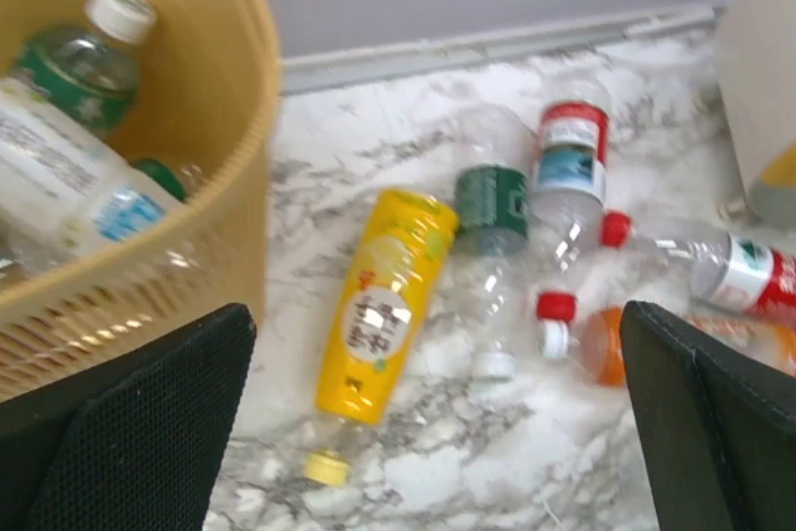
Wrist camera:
Prompt: Suppose the image is a map with north at the top. Is the yellow-labelled bottle seen at (401, 255) north of the white-labelled bottle seen at (6, 148)?
[A] no [B] yes
Response: A

Prompt: Would the lens need a shorter focus distance for the yellow-labelled bottle seen at (401, 255) than for the white-labelled bottle seen at (6, 148)?
[A] yes [B] no
Response: B

Prompt: Suppose the white-labelled bottle seen at (6, 148) gets flicked horizontally so it leaves the picture as soon as possible. Does it go left or right?
[A] right [B] left
Response: B

Prompt: Sliding the white-labelled bottle seen at (6, 148) straight sideways out of the frame, which way is the longer trip, right or left?
[A] left [B] right
Response: B

Prompt: Which wording, closer to or farther from, turns 'the white-labelled bottle seen at (6, 148) is ___ the lens than the yellow-labelled bottle seen at (401, 255)' into a correct statement?
[A] closer to [B] farther from
Response: A

